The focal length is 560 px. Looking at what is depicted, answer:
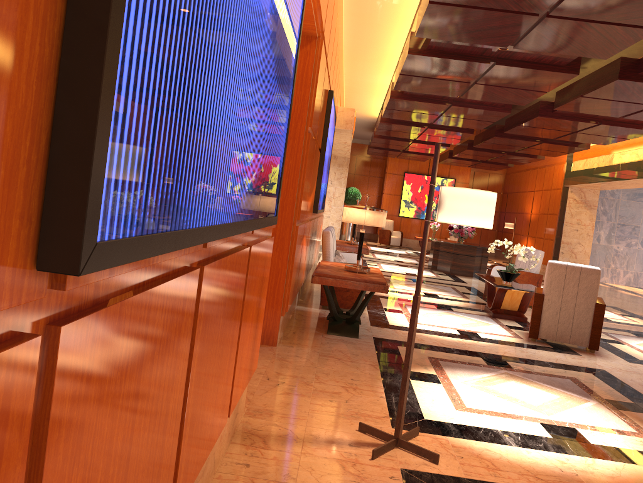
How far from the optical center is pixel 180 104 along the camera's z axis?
3.33 ft

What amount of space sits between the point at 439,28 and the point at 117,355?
571 centimetres

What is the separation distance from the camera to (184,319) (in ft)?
4.75

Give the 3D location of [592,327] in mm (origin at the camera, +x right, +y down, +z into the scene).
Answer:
(2994, 1193, 6148)

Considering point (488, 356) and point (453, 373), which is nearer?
point (453, 373)

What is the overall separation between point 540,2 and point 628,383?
11.6ft

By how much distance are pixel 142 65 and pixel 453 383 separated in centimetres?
406

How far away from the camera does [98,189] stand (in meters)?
0.71

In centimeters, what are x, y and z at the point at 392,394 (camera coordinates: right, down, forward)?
(49, 122, 389)

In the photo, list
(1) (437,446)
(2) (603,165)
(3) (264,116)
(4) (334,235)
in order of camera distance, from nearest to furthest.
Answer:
(3) (264,116) → (1) (437,446) → (4) (334,235) → (2) (603,165)

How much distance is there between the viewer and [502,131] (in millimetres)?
12738

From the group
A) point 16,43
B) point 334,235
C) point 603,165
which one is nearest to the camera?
point 16,43

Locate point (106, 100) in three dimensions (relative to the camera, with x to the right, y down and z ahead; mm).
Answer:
(-272, -149, 703)

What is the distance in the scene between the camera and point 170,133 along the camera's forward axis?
3.22 feet

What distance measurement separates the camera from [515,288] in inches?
283

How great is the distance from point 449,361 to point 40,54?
4.84 m

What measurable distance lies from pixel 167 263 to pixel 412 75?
7.43m

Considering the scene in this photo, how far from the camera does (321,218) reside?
9266 mm

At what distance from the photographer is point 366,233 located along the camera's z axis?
78.5 ft

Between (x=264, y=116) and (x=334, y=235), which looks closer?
(x=264, y=116)

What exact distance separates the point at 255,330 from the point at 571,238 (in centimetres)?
1593

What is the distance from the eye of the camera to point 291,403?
3.47 meters

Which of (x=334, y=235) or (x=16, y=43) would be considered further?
(x=334, y=235)
